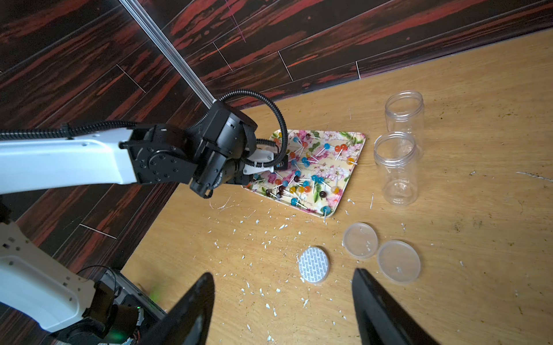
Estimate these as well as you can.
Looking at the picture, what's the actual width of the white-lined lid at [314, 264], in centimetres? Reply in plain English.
In reality, the white-lined lid at [314, 264] is 5 cm wide.
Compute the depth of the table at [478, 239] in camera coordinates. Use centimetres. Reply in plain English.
The distance between the lens and the table at [478, 239] is 26 cm.
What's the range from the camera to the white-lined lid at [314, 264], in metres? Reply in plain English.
The white-lined lid at [314, 264] appears at a camera distance of 0.33 m.
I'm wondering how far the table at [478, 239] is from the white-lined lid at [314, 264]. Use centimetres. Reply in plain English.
The table at [478, 239] lies at a distance from the white-lined lid at [314, 264] of about 23 cm.
